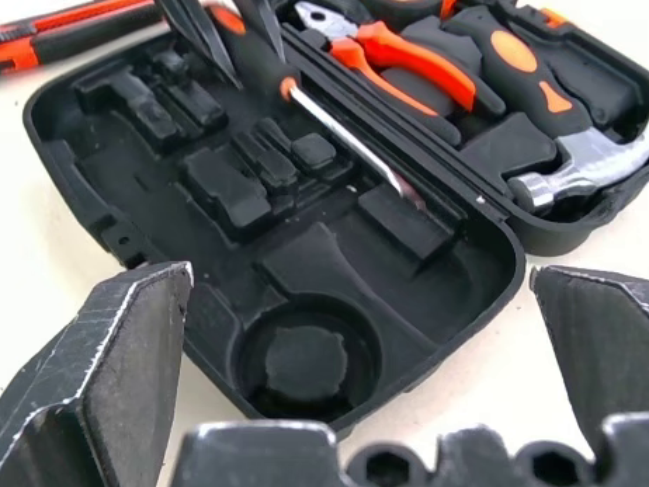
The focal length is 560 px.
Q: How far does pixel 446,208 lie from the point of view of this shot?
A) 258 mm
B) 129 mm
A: A
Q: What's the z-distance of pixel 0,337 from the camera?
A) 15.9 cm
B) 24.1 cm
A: B
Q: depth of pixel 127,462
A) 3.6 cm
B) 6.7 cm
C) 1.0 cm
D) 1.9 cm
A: B
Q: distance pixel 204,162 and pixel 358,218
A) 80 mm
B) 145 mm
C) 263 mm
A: A
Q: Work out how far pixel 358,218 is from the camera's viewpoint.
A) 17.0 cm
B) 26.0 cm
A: B
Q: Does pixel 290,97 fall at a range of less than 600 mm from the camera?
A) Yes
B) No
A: A
